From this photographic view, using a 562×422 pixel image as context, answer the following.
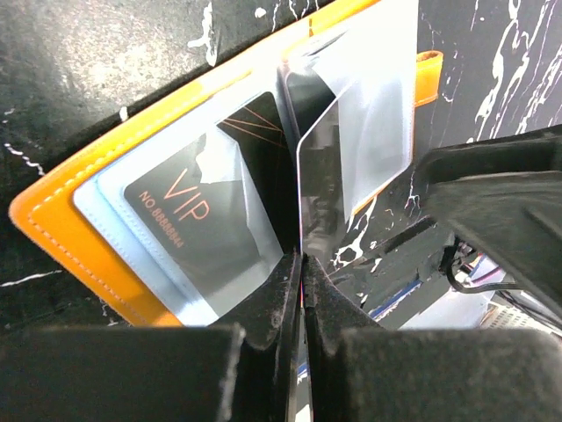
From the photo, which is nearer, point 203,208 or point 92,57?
point 92,57

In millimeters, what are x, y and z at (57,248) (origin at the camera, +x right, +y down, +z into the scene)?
(-58, 10, 103)

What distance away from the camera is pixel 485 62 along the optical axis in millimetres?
227

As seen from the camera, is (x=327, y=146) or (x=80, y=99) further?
(x=327, y=146)

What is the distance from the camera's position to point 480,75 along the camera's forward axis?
0.230 m

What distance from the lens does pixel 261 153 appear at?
0.422 feet

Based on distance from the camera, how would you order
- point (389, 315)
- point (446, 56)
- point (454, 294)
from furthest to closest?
point (454, 294) > point (389, 315) > point (446, 56)

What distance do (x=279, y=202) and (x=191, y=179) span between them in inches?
1.55

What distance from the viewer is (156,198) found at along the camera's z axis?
111mm

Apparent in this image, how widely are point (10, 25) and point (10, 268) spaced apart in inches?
2.35

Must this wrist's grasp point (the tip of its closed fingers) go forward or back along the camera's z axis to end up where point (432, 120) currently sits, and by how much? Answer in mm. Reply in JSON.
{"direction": "forward", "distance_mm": 67}

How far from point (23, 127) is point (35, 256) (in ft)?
0.118

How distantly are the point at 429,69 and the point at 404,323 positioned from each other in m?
0.266

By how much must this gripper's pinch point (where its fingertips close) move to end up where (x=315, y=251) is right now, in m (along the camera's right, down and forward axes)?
(0.008, -0.001, 0.020)

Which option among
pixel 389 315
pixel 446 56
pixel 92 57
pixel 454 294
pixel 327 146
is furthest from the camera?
pixel 454 294

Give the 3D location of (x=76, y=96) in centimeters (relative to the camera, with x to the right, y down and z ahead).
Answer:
(-4.9, -2.8, 9.5)

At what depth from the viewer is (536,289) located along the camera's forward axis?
13.9cm

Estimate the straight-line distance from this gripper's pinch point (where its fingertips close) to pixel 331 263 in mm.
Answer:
71

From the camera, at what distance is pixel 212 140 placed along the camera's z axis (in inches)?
4.51

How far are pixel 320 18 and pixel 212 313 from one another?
113mm

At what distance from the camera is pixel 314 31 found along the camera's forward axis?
0.126 m

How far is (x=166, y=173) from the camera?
110 millimetres

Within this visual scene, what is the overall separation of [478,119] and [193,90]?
22.4 cm

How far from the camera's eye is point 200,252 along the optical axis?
130mm

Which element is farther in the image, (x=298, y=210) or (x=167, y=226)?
(x=298, y=210)

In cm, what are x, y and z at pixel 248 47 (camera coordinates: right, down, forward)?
(-1.0, -5.0, 11.8)

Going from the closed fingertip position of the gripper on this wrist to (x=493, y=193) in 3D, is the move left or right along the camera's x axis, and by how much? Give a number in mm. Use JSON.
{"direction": "right", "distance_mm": 70}
